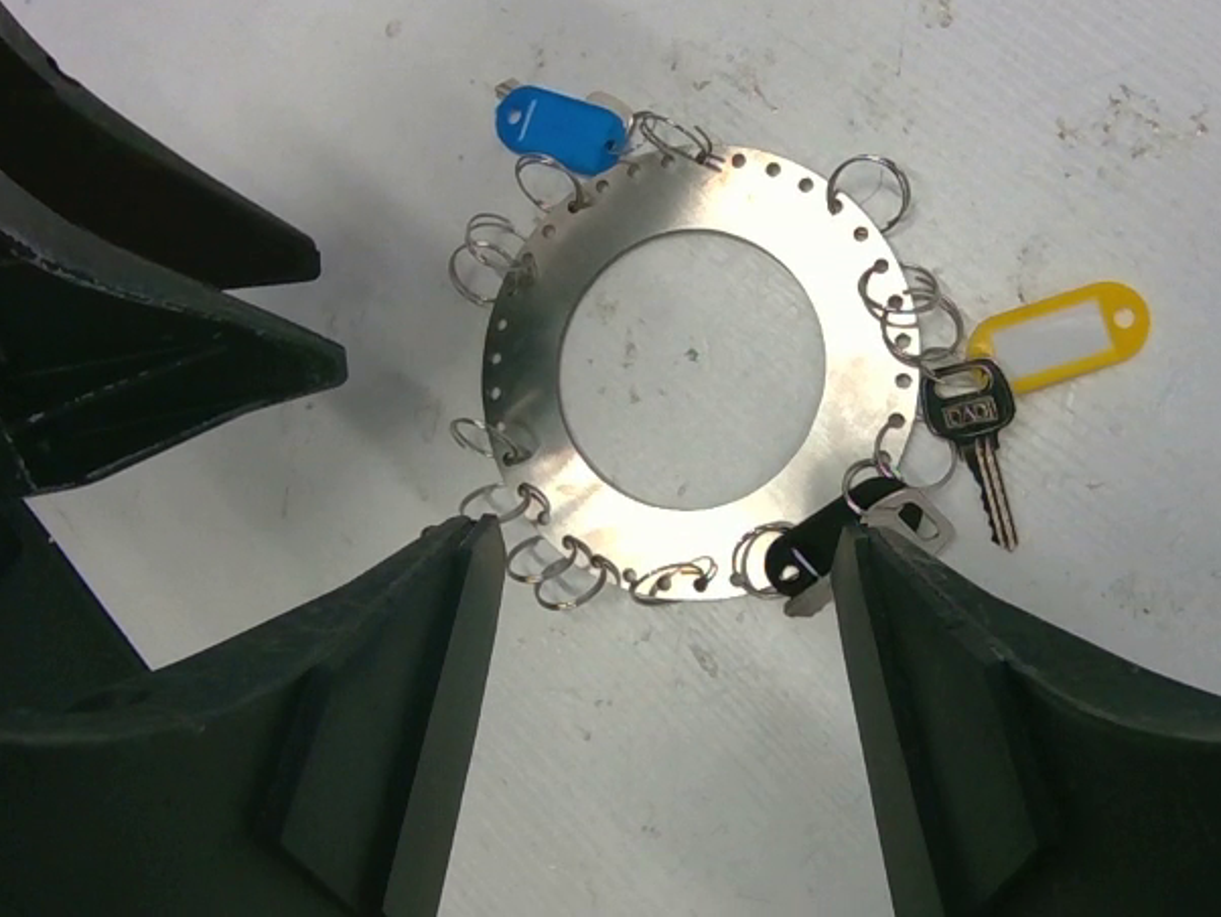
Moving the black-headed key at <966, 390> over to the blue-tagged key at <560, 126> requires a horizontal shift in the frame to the left.
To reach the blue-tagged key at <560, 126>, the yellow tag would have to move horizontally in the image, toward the left.
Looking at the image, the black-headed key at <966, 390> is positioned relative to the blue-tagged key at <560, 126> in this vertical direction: down.
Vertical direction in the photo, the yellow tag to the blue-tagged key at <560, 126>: up.
